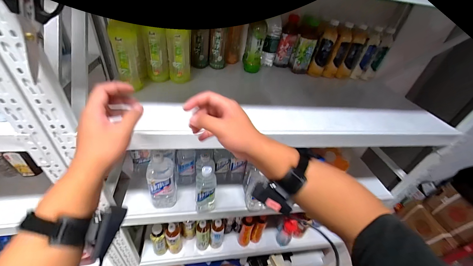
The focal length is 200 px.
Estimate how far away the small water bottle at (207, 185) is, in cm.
65.9
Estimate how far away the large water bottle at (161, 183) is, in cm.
65.8
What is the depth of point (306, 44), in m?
0.77
